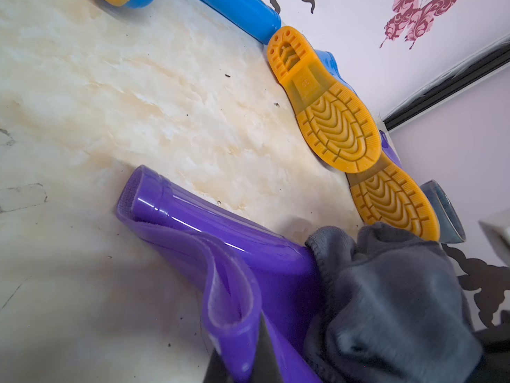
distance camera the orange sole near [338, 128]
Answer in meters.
roughly 0.329 meters
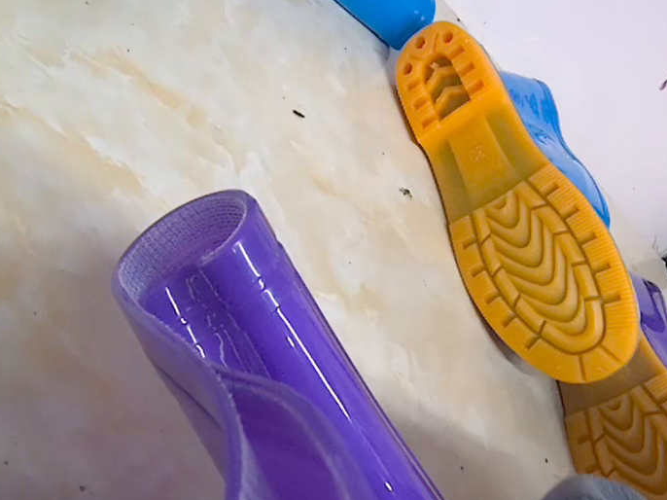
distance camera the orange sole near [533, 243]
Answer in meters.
roughly 0.389 meters
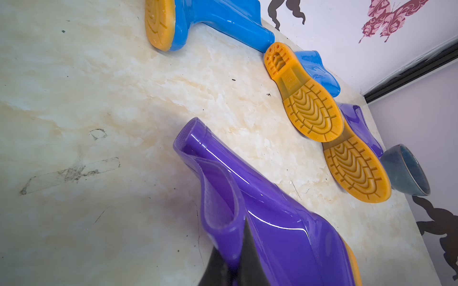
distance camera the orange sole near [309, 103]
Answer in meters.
roughly 0.324 meters
